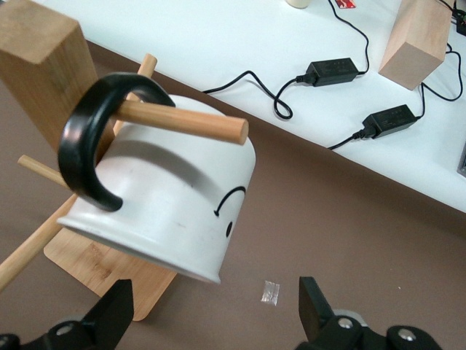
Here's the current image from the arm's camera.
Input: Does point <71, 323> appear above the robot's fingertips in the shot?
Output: No
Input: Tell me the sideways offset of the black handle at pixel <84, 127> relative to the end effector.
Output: Left by 4 centimeters
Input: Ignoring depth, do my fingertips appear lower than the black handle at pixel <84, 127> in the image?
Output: Yes
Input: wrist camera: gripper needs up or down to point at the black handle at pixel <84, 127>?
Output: Up
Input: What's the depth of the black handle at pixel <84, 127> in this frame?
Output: 10 centimeters
